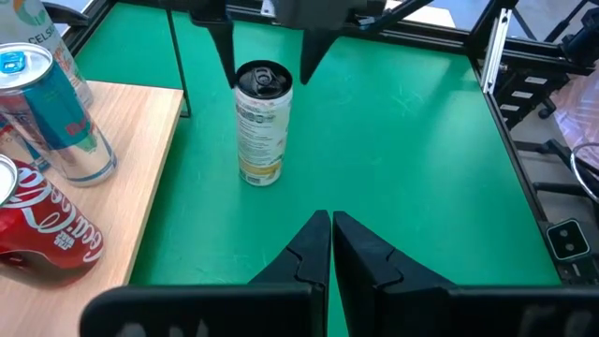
For this image, is the camera closer to the spot at pixel (262, 54) or not, when compared with the spot at pixel (250, 212)? Answer yes or no. no
Ranking the spot at pixel (223, 93) and the spot at pixel (360, 255) by distance from the camera, which comes out farther? The spot at pixel (223, 93) is deeper.
What is the distance between the spot at pixel (223, 93) and the spot at pixel (360, 255), measured point to point? 18.3 inches
Tell me: the spot at pixel (490, 172) or the spot at pixel (556, 46), which is nearer the camera? The spot at pixel (490, 172), I think.
Tell me the distance from the viewpoint to the spot at pixel (380, 74). Around 22.6 inches.
Give an estimate of the distance between the spot at pixel (250, 212) and the spot at pixel (490, 172). Roughly 14.7 inches.
